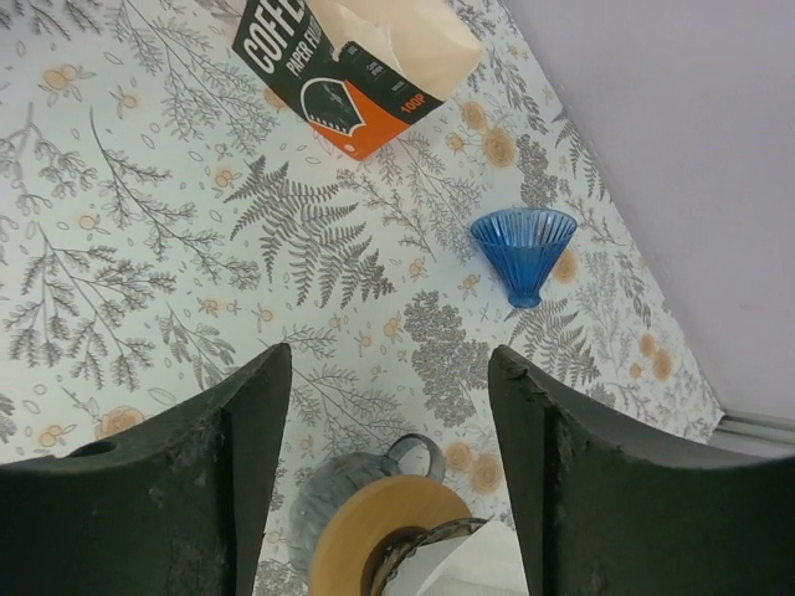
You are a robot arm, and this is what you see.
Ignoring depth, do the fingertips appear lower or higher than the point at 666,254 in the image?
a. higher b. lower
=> b.
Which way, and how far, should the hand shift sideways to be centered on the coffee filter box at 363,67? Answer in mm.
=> 15 millimetres to the left
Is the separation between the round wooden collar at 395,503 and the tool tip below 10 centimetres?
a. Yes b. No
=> b.
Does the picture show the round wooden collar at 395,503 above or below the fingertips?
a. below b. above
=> a.
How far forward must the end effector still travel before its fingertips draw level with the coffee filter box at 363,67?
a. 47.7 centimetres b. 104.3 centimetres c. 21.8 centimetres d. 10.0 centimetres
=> c.
